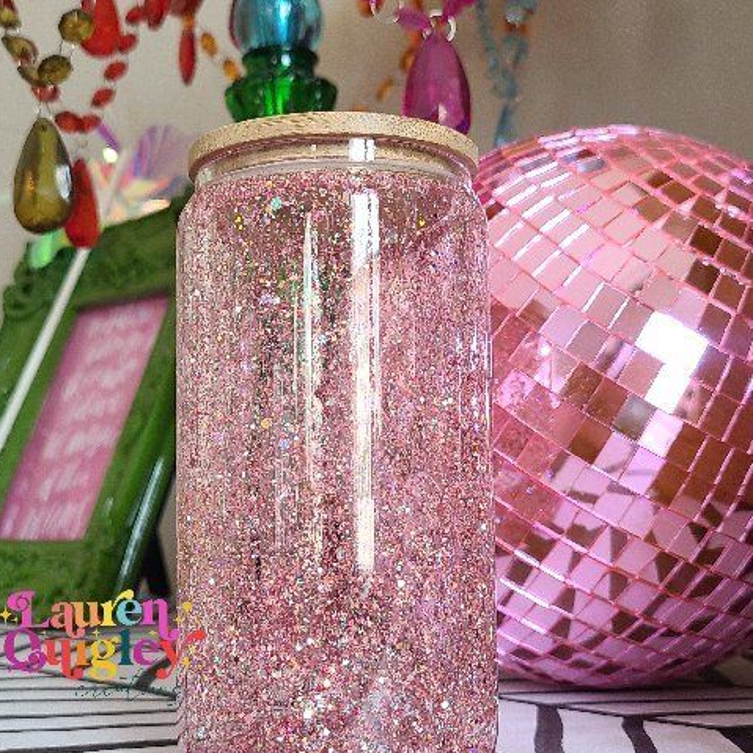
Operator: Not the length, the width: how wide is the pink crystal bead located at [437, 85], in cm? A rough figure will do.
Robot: 2 cm
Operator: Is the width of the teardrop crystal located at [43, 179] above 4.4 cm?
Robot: no
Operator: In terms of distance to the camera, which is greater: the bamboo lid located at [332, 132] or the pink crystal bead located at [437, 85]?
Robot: the pink crystal bead
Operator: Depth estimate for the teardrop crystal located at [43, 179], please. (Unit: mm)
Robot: 533 mm
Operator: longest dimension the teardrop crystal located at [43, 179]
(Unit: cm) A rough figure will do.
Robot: 4 cm
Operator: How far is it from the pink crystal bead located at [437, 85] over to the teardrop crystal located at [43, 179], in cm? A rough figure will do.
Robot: 13 cm
